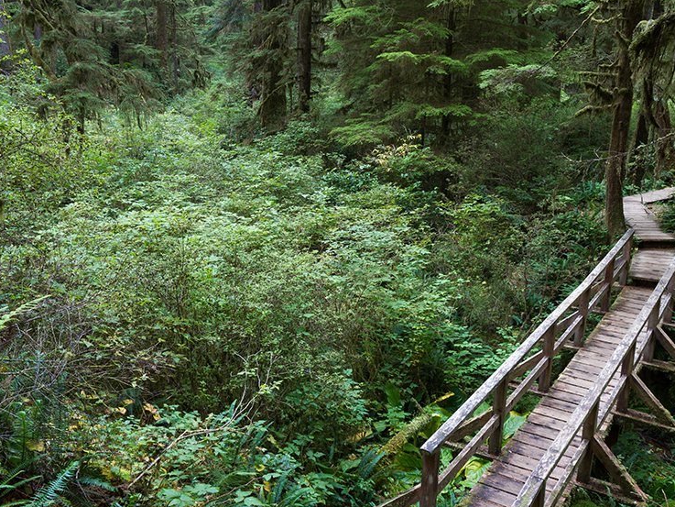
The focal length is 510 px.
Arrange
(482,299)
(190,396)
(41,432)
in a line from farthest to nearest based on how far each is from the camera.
(482,299), (190,396), (41,432)

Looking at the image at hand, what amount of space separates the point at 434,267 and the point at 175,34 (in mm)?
23416

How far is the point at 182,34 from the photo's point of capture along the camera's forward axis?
1121 inches

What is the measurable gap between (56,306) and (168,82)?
27.1 metres

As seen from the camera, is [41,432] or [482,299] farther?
[482,299]

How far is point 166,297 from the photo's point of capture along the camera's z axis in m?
6.55

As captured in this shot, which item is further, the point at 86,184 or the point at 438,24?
the point at 438,24

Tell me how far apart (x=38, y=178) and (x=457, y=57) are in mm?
11703

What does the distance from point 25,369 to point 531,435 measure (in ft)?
18.3

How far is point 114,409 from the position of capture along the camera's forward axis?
15.2ft

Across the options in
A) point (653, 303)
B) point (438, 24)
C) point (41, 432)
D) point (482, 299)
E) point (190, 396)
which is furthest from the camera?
point (438, 24)

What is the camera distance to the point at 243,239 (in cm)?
806

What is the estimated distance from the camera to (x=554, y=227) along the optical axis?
12067mm

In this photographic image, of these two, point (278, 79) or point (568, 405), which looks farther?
point (278, 79)

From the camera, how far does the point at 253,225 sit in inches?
375

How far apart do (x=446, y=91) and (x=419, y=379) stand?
9.66 m

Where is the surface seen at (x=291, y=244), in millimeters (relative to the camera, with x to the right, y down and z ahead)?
(-841, -166, 9210)

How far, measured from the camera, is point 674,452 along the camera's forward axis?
299 inches

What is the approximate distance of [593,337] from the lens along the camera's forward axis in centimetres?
875

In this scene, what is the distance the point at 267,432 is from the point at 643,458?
215 inches

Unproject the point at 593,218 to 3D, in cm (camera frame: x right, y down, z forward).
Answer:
(595, -81, 1217)

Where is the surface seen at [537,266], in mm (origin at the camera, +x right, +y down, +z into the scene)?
(4249, 274, 11113)

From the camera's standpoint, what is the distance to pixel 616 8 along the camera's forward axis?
36.4 ft
